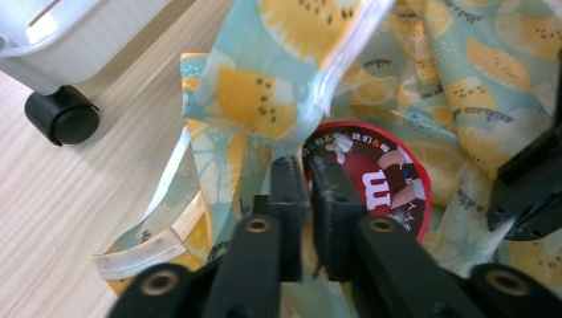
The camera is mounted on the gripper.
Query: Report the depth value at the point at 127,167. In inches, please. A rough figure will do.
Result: Somewhere near 8 in.
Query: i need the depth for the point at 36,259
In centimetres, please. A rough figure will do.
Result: That's 19 cm.
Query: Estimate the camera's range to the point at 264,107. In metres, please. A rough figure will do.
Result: 0.09 m.
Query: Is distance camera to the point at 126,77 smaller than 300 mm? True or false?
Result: true
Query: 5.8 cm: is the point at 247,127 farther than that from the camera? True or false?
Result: true
